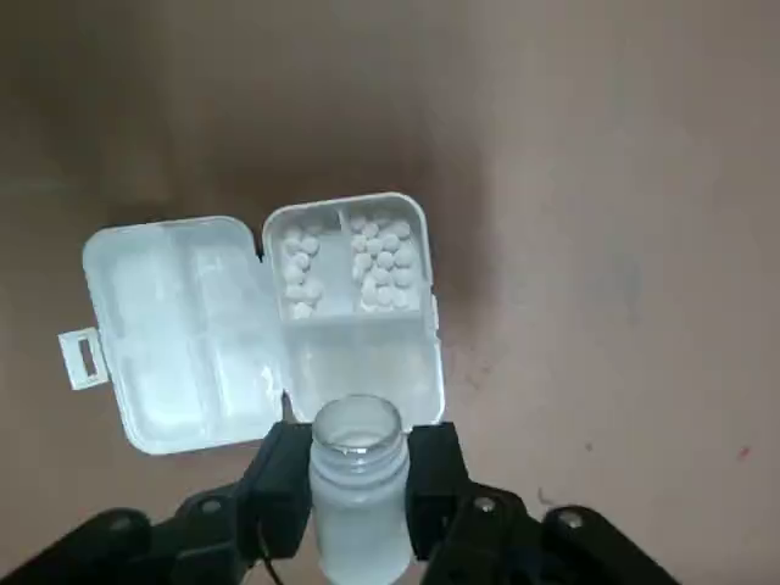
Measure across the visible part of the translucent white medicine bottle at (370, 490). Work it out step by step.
Physical size ≈ 2.4 cm
Edge pixels: (311, 492), (405, 489)
Size in pixels = √((405 - 311)² + (492 - 489)²) = 94 px
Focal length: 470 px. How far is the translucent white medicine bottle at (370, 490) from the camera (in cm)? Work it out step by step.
Depth = focal length × physical size / size in pixels = 470 × 2.4 / 94 = 12.0 cm
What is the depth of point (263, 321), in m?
0.222
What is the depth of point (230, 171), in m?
0.221
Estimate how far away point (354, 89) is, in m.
0.210
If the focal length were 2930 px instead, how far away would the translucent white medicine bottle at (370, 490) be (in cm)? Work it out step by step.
Depth = focal length × physical size / size in pixels = 2930 × 2.4 / 94 = 74.8 cm
